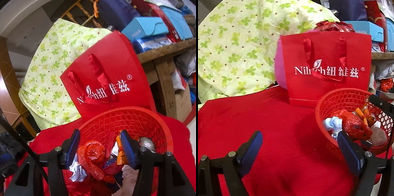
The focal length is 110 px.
**Work out how far the crinkled red plastic bag @ (354, 124) is from the camera's viewpoint.**
About 0.222 meters.

**Please report the distance between the lens and the stiff red paper gift bag @ (327, 67).**
About 0.390 meters.

**For this image, is the orange wrapper @ (365, 113) less than 0.13 meters away from the camera? (Y/N)**
N.

**How far away from the viewer does the spot at (351, 26) sit?**
About 0.408 meters.

**How much distance separates the camera from the crumpled pale-blue tissue wad @ (333, 123)?**
About 0.224 meters.

**Report the depth value at the spot at (219, 31).**
About 0.714 meters.

**How far does the camera sit from the spot at (289, 147)?**
About 0.344 meters.

**What's the camera's distance to the green clover-print quilt @ (238, 41)?**
About 0.837 meters.

